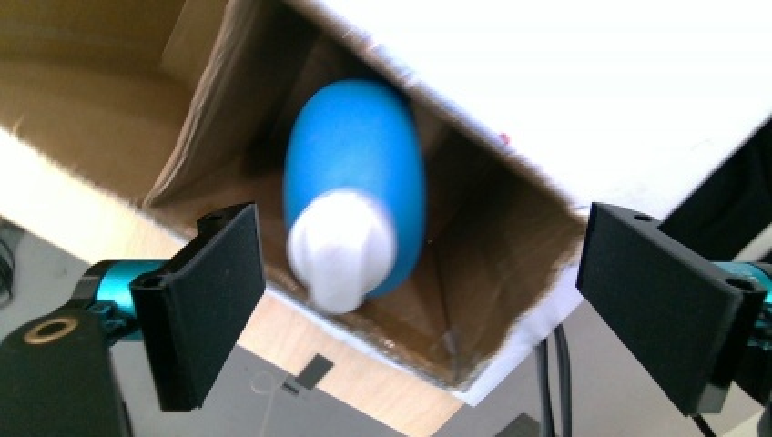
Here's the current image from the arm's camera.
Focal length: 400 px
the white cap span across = 34 millimeters.
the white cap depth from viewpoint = 116 millimeters.
